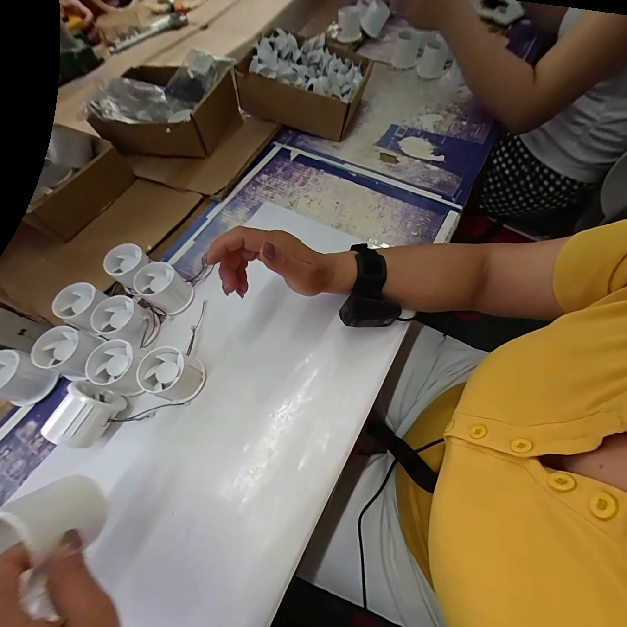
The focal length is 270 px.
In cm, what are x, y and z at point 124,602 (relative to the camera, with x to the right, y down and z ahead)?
(-16.1, 24.6, 23.2)

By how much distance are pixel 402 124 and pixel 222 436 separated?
0.65 metres

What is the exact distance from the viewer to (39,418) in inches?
12.80

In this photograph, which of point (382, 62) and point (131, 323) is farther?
point (382, 62)

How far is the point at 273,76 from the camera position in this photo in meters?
0.45

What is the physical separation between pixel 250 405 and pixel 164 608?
0.18 metres

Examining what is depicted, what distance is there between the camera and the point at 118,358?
12.29 inches

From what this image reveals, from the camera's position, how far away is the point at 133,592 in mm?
236

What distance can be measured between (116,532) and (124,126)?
57.9 cm

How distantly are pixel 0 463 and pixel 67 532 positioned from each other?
0.705ft

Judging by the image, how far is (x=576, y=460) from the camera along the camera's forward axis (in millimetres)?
165

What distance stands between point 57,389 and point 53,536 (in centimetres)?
21.8

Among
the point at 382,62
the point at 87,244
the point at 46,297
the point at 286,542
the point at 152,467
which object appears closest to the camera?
the point at 286,542

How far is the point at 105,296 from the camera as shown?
364 millimetres

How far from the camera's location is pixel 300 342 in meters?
0.36

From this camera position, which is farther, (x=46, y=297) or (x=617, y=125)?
(x=617, y=125)

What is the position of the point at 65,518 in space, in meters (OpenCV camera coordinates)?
(-0.176, 0.145, 0.192)

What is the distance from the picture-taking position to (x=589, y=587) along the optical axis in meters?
0.13

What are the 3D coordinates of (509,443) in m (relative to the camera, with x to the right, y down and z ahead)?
(0.142, 0.094, 0.197)

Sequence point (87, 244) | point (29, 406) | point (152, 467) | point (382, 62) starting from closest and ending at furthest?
1. point (152, 467)
2. point (29, 406)
3. point (87, 244)
4. point (382, 62)

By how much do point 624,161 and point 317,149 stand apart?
0.59 meters

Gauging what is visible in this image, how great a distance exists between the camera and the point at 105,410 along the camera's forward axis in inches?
11.25

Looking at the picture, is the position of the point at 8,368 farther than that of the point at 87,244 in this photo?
No
